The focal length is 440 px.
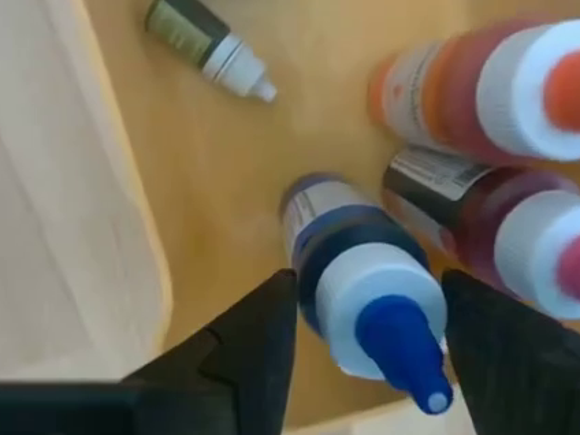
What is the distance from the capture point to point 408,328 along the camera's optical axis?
81 mm

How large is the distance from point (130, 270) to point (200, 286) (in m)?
0.042

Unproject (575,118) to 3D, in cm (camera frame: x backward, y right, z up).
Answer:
(-8.1, 5.4, 1.9)

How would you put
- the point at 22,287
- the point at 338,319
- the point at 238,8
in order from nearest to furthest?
the point at 338,319, the point at 238,8, the point at 22,287

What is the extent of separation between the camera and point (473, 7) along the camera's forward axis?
0.536ft

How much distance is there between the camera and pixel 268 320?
81 mm

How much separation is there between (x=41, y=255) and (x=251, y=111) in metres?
0.100

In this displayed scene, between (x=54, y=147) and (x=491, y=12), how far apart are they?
16.9 cm

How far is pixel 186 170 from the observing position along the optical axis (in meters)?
0.173

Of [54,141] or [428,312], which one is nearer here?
[428,312]

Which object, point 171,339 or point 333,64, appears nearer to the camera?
point 171,339

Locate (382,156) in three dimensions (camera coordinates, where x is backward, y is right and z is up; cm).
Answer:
(-18.2, 3.8, 2.5)

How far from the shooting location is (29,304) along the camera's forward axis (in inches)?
7.30

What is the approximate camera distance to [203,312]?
6.06 inches

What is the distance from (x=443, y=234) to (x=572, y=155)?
0.046 metres

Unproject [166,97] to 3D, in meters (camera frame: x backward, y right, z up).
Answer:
(-0.165, -0.045, 0.044)

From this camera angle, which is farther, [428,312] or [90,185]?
[90,185]

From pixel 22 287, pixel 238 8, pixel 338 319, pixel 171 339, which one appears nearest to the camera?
pixel 338 319

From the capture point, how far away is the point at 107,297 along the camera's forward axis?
0.188m

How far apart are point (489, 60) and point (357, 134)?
0.085 metres

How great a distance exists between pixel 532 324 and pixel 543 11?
0.112 meters

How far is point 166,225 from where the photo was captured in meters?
0.139

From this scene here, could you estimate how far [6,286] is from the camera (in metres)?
0.183
